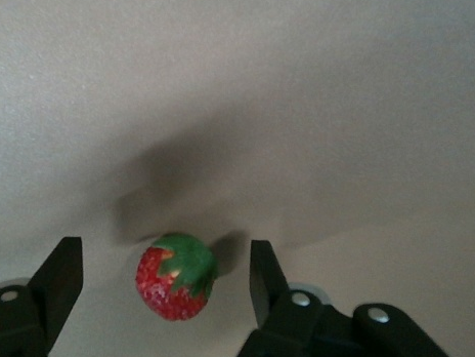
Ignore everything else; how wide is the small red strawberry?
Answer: 3 cm
